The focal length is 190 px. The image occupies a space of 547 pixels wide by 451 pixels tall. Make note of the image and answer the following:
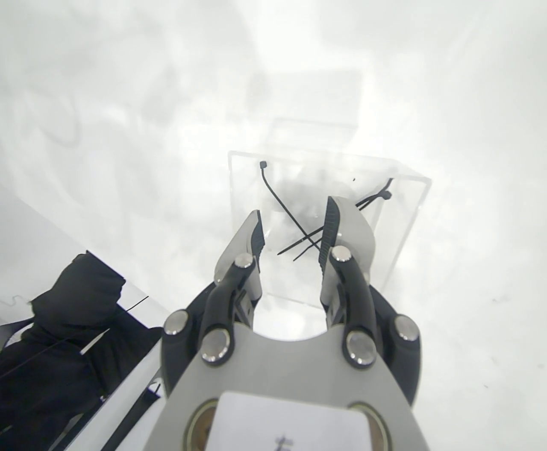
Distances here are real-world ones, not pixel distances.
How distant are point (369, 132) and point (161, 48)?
13.9 cm

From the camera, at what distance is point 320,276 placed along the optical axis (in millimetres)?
161

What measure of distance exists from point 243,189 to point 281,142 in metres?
0.05

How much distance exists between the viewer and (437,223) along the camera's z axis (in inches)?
4.80

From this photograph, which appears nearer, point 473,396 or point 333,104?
point 333,104

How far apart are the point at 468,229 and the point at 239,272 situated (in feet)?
0.46

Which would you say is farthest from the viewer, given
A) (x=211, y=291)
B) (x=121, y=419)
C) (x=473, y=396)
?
(x=121, y=419)

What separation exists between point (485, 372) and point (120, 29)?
1.226 ft

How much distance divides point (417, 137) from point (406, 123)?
1.0 centimetres

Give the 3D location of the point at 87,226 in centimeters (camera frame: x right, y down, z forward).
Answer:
(-21.7, 1.6, 20.5)

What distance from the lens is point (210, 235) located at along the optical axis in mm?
173

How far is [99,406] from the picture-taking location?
2.108 feet

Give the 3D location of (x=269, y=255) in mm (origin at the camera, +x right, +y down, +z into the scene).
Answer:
(-18, 39, 166)

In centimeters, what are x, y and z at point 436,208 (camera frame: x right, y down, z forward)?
(9.1, -0.2, 11.8)

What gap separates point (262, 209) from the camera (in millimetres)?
148

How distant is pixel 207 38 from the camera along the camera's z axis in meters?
0.11

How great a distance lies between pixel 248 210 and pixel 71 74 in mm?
165

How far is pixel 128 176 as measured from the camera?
16.6 centimetres

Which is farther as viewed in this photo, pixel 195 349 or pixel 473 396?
pixel 473 396

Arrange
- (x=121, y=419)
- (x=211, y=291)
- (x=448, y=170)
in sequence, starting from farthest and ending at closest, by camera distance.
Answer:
(x=121, y=419) > (x=448, y=170) > (x=211, y=291)

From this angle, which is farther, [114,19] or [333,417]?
[114,19]

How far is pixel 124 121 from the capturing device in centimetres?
14.6

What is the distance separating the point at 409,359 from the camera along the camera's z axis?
0.06 metres
